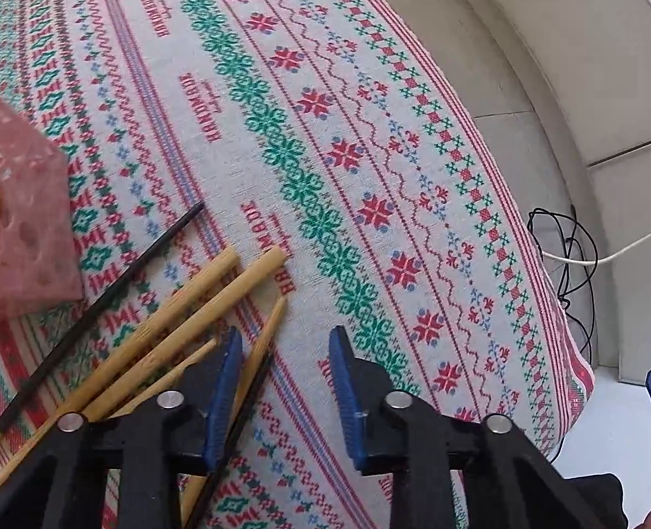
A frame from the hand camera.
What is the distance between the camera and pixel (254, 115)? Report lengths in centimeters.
about 13.9 centimeters
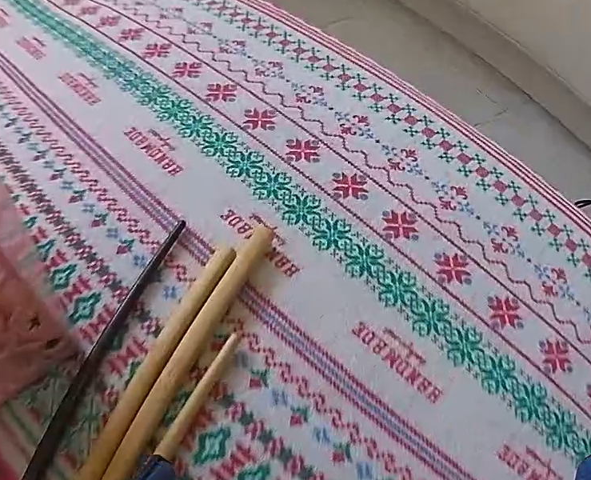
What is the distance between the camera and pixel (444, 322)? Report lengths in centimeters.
about 18.7 centimeters
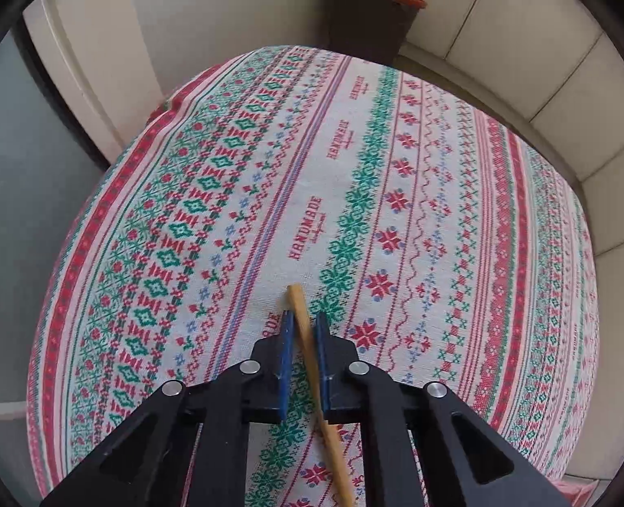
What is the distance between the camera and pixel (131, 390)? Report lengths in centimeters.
about 10.4 centimeters
